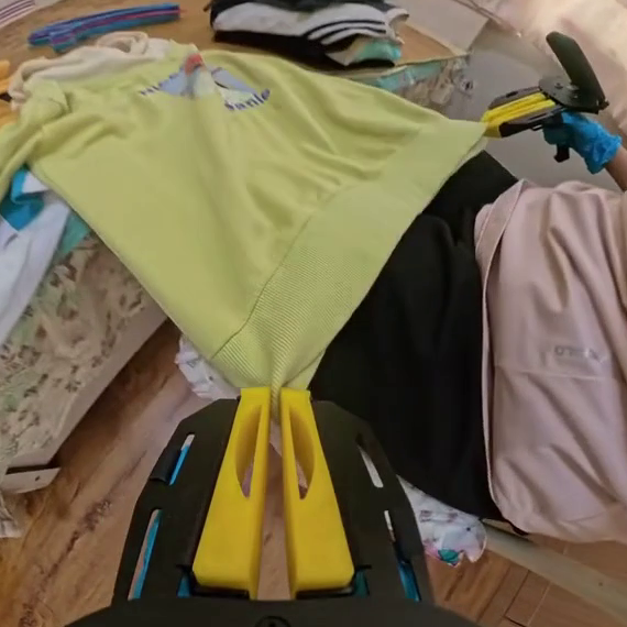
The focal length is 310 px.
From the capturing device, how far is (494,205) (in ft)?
0.993

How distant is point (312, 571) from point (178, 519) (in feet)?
0.115

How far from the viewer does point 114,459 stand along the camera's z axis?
670 millimetres

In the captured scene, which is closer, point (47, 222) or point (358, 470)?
point (358, 470)

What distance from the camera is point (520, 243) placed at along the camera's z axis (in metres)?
0.232

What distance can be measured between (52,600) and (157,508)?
111.7 cm

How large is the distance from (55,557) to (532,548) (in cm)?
113.4

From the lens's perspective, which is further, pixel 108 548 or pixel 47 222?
pixel 108 548

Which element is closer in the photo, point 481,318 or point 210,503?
point 210,503

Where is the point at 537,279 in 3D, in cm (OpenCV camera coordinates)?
(16.9, -3.5, 20.5)

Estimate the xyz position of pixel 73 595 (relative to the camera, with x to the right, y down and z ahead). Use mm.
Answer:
(-709, 772, 454)

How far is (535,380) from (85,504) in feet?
3.319

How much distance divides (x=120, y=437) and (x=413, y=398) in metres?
0.813

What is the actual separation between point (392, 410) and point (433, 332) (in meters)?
0.072

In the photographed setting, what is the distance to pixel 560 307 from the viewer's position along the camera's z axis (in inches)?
7.19

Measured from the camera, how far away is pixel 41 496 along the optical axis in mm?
565

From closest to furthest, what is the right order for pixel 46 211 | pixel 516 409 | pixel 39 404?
1. pixel 516 409
2. pixel 46 211
3. pixel 39 404

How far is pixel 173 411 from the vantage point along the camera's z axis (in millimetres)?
763

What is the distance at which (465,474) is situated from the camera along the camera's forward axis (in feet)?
0.765

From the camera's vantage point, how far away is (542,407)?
0.177 metres

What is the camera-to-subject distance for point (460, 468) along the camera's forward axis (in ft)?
0.766

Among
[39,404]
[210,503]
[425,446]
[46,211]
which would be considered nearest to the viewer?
[210,503]

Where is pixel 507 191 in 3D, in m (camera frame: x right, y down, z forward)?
(0.220, -0.150, 0.313)
